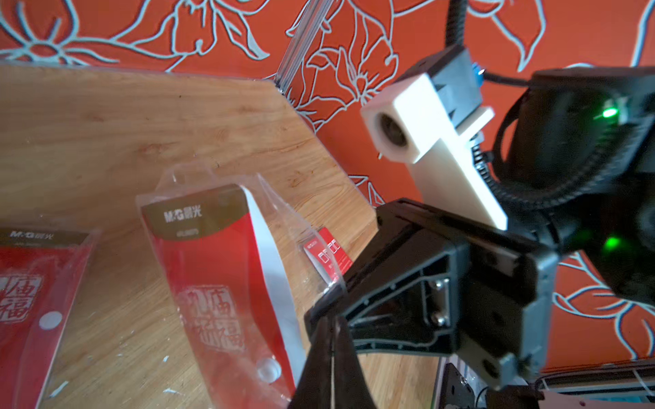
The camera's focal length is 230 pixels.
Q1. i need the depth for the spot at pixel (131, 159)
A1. 30.5 cm

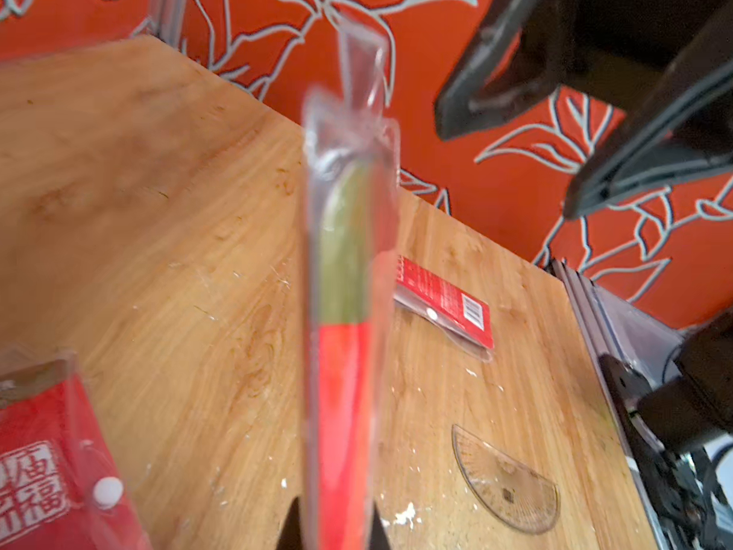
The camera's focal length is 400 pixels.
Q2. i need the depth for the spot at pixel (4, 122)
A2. 31.5 cm

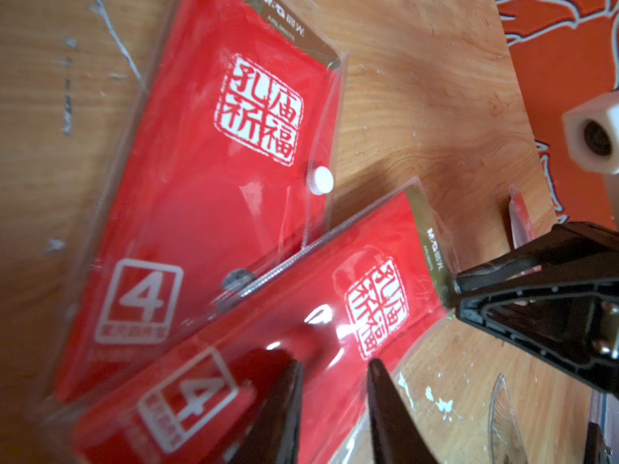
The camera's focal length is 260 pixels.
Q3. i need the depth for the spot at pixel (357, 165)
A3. 15.4 cm

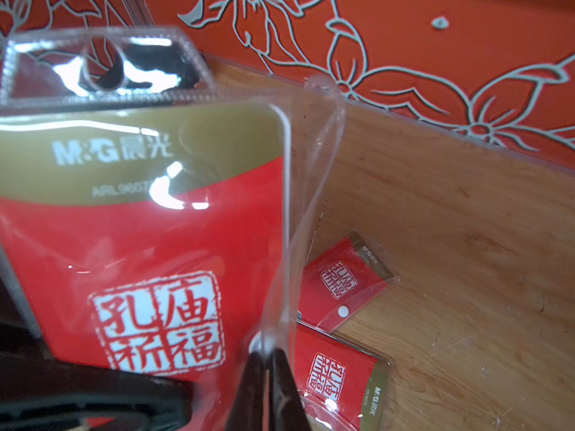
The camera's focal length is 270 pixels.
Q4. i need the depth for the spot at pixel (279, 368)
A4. 8.5 cm

